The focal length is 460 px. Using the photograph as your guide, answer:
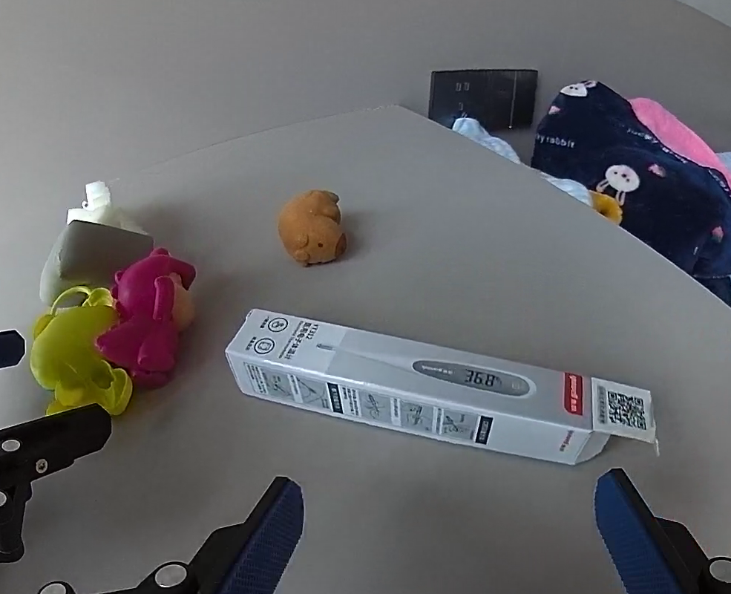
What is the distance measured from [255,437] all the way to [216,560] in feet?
0.309

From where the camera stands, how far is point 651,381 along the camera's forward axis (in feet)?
0.585

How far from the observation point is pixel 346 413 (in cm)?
17.0

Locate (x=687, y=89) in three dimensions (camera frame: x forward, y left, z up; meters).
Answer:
(0.718, -0.645, 0.478)

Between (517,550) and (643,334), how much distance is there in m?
0.136

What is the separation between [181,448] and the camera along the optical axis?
16.7 centimetres

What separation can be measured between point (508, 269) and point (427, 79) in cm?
34.3

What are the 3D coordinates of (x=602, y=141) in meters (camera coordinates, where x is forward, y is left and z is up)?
(0.463, -0.266, 0.193)

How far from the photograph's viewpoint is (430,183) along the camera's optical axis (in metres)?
0.327

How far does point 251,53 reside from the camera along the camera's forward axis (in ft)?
1.257

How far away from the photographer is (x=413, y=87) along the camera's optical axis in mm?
487

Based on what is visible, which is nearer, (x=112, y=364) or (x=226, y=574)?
(x=226, y=574)

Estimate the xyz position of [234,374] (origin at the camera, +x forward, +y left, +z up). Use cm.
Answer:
(19.5, 5.9, -3.2)

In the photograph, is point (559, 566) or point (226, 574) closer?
point (226, 574)

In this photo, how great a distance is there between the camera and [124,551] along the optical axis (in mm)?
132

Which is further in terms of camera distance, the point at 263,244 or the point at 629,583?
the point at 263,244

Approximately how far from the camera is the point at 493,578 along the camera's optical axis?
12.2cm

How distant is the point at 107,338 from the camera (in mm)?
174

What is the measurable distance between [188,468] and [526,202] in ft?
0.877

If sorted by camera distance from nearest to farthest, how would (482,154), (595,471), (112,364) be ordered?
1. (595,471)
2. (112,364)
3. (482,154)

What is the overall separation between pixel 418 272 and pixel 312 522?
14.3 cm

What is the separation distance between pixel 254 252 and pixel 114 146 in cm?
23.3

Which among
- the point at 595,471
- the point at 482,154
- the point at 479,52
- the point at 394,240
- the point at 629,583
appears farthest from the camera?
the point at 479,52
